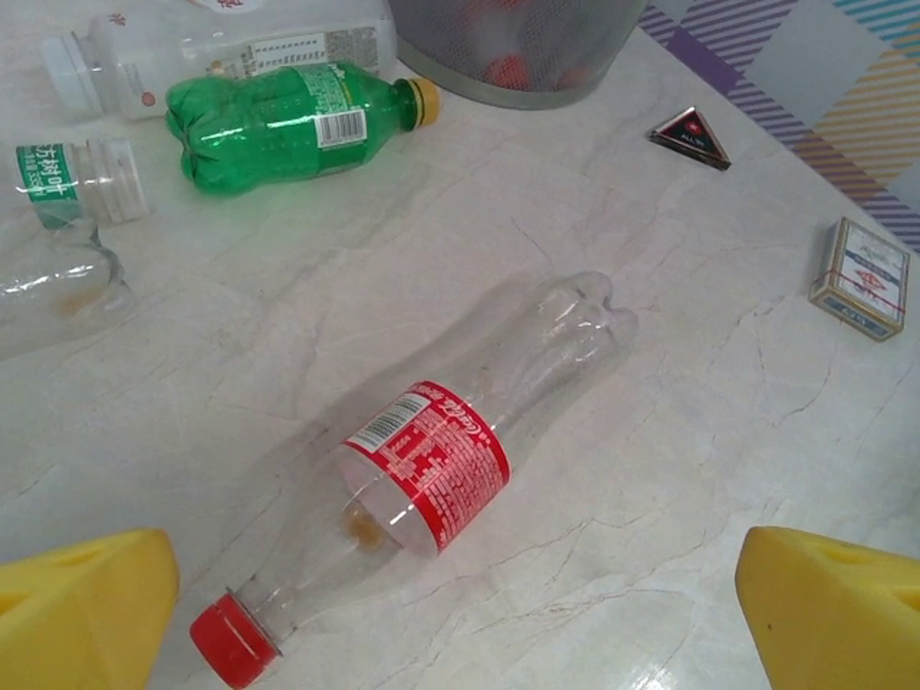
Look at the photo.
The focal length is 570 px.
Input: Looking down the gripper's axis, how far ahead of the tips is the yellow cap at <426, 92> in meters?
Output: About 0.328 m.
Input: tcp to the green bottle at <292, 122> along the approach axis, how far
(in meters)
Output: About 0.261 m.
Input: Exercise: find the lateral displacement from the fingertips to the green label at <49, 186>. (in meters)
Output: Left: 0.189 m.
Input: Distance from the jaw tips to the red label at <429, 439> along the approach axis in meters?
Output: About 0.116 m.
